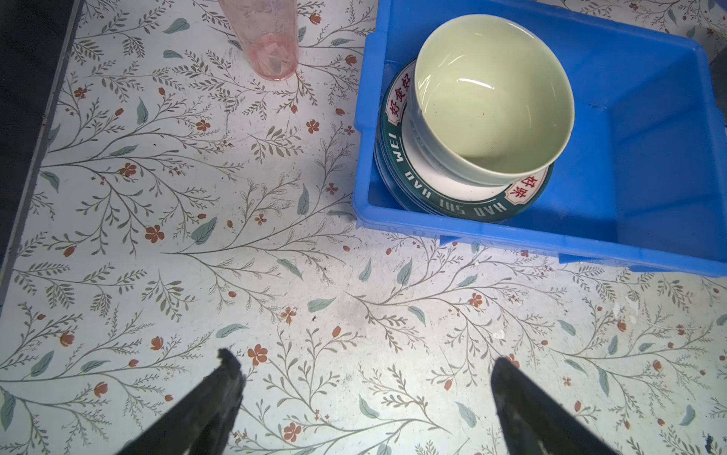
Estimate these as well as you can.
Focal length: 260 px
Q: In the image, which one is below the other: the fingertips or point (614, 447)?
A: Point (614, 447).
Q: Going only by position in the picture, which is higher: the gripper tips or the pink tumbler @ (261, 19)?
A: The pink tumbler @ (261, 19).
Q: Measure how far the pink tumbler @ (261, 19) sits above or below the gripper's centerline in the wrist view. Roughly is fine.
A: 143 millimetres up.
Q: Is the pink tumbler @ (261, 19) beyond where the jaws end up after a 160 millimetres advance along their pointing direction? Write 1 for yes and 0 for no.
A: 1
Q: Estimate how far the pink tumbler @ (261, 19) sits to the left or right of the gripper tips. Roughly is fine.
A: 93 millimetres left.
